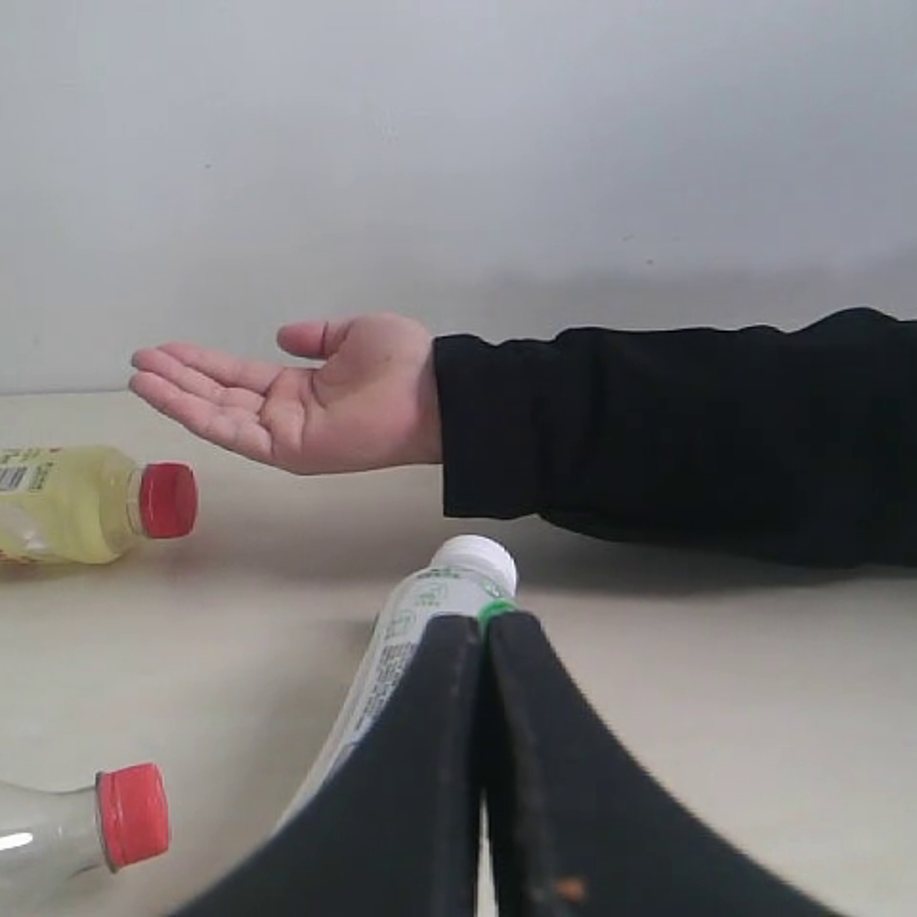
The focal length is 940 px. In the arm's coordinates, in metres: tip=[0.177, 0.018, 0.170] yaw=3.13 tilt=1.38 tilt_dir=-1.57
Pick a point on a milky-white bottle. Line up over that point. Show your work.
Milky-white bottle: at (407, 612)
Where the gripper would land: below the picture
Offset right in the picture ≈ -0.032 m
Offset up in the picture ≈ 0.187 m
Picture right, in the arm's axes = (cos(yaw), sin(yaw)) = (cos(3.13), sin(3.13)) = (-1.000, 0.012)
Picture up, in the arm's axes = (-sin(yaw), cos(yaw)) = (-0.012, -1.000)
Move = offset right × picture right + offset up × picture up = -0.032 × (-1.000, 0.012) + 0.187 × (-0.012, -1.000) = (0.030, -0.187) m
Goal = tip + move = (0.177, 0.018) + (0.030, -0.187) = (0.207, -0.169) m
Length of the move = √(0.030² + (-0.187)²) = 0.189 m
Already lined up (within 0.02 m)? 0.189 ≥ 0.02, so no
